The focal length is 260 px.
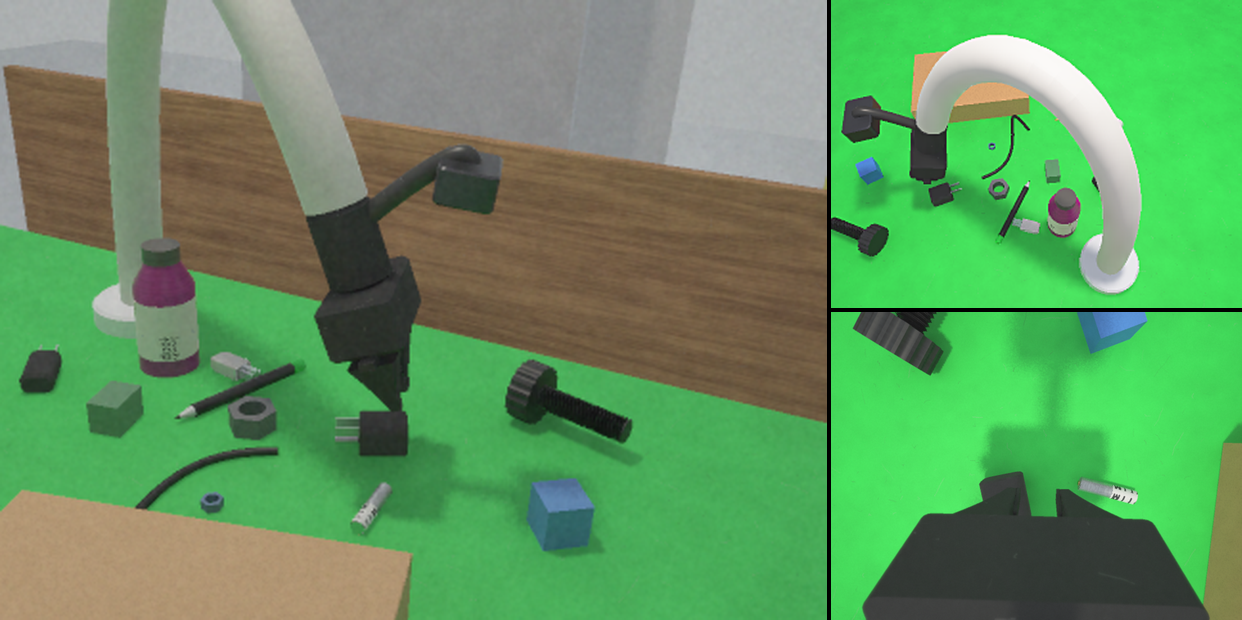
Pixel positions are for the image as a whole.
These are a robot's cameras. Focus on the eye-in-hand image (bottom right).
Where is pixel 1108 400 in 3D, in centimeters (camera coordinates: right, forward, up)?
(5.4, 19.6, 4.9)

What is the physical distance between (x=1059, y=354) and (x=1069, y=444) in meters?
0.066

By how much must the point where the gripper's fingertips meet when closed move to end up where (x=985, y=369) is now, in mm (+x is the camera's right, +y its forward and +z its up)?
(-39, 47, 87)

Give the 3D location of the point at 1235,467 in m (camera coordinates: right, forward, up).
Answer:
(0.142, 0.186, -0.001)

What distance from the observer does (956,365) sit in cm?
19.3

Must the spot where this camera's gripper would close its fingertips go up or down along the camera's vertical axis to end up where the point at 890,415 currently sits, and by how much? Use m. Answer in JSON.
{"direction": "up", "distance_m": 0.053}

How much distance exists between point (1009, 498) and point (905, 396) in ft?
0.417

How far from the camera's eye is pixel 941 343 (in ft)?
0.627

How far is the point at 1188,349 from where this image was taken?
0.193m

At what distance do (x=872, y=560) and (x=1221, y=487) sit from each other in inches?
11.00

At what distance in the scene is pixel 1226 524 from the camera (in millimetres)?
193

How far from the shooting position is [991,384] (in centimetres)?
19.5

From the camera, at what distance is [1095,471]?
0.202 meters

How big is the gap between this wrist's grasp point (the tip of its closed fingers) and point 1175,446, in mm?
123

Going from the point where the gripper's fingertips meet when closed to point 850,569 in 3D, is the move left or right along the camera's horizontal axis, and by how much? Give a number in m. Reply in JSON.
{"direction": "left", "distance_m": 0.150}

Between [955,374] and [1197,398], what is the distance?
0.181m

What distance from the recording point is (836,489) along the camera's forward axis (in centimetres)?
20.3

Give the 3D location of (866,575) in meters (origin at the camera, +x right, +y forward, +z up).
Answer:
(-0.137, 0.211, -0.089)

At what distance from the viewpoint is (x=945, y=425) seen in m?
0.198

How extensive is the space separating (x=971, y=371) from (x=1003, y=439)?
55 mm

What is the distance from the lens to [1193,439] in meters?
0.200

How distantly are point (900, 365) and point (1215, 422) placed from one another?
0.239 m
